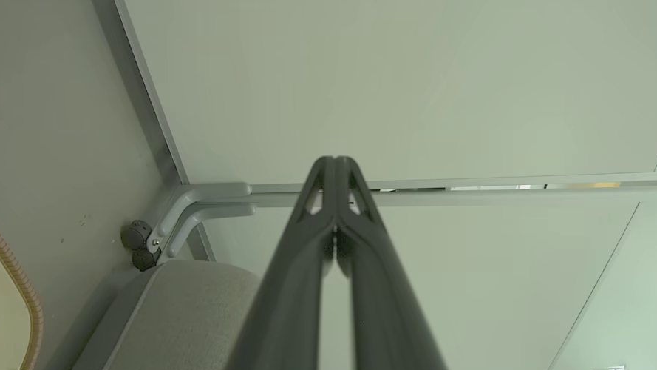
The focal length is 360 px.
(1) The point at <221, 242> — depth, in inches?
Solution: 41.9 inches
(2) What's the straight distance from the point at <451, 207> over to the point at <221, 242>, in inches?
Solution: 25.4 inches
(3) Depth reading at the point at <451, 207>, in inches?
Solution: 37.0 inches
